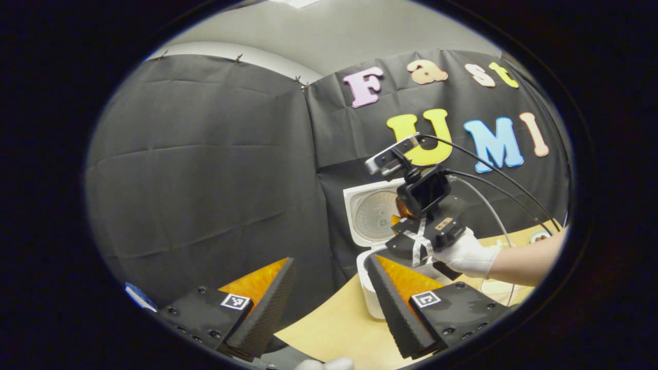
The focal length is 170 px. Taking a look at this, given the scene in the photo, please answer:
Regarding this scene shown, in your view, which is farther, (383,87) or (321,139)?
(321,139)

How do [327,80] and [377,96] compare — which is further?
[327,80]

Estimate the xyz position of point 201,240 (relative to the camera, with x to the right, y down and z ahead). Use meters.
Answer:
(-0.523, 0.243, 0.480)

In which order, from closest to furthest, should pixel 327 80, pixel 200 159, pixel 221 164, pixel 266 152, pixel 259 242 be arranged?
pixel 200 159, pixel 221 164, pixel 259 242, pixel 266 152, pixel 327 80

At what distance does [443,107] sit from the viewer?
64.8cm

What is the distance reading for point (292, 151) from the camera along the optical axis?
95.7cm

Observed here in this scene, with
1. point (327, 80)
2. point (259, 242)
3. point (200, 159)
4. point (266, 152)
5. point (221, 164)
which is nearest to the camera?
point (200, 159)

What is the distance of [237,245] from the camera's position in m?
0.61

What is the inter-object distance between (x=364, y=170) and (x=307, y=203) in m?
0.41

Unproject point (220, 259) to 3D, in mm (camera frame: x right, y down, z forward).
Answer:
(-474, 354, 526)

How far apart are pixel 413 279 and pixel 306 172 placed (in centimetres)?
97.2

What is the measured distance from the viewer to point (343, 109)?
1.00m

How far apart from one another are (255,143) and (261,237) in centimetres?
53.9

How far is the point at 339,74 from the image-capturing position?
96.4cm

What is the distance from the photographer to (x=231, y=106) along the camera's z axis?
25.17 inches

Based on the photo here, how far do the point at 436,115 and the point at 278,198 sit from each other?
100.4cm

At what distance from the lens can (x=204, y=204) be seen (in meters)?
0.52

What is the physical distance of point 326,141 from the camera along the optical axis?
1.07 metres

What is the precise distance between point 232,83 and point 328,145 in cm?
78.0

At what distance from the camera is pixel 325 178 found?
1.08 metres

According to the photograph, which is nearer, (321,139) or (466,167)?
(466,167)

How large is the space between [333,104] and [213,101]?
79.3 centimetres

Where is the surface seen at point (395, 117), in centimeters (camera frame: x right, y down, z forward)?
(37.4, -46.1, 81.8)
